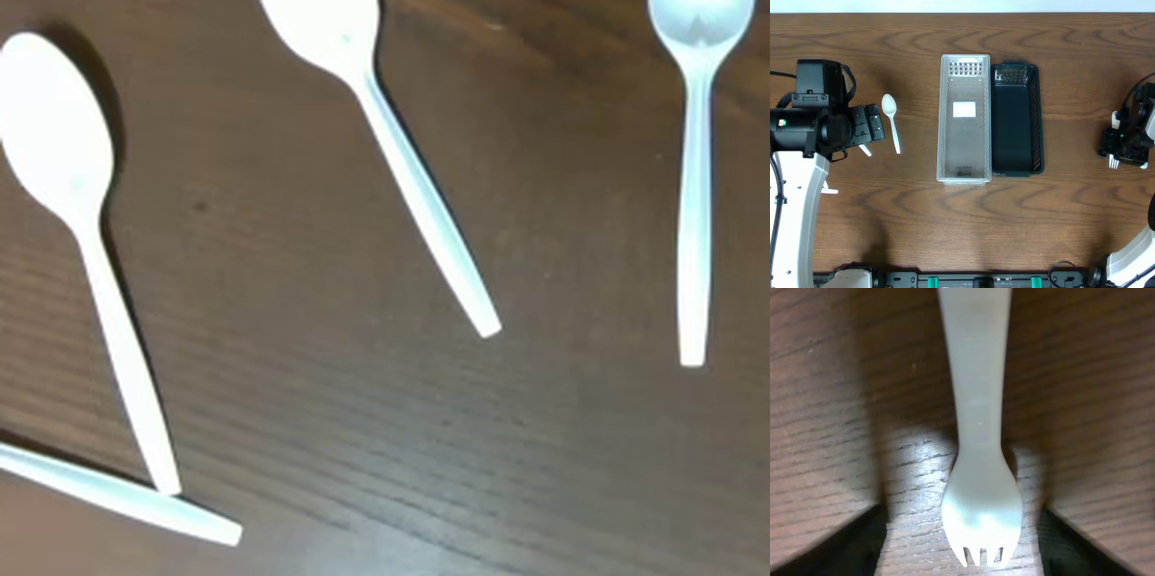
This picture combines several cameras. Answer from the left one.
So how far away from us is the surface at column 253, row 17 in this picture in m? 0.331 metres
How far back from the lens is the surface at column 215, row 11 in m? 0.333 metres
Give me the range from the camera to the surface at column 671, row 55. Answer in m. 0.304 metres
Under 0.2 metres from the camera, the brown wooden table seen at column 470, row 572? No
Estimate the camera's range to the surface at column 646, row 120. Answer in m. 0.306 metres
